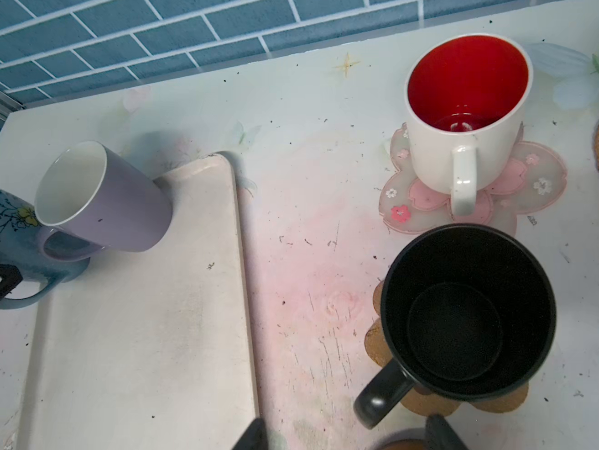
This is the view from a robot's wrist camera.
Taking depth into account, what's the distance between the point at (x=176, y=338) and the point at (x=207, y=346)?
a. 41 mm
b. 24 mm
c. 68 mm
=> a
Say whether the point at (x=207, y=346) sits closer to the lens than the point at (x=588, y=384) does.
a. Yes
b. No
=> b
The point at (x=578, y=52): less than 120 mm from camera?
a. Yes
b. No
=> b
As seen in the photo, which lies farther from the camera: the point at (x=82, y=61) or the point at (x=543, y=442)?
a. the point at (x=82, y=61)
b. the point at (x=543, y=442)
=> a
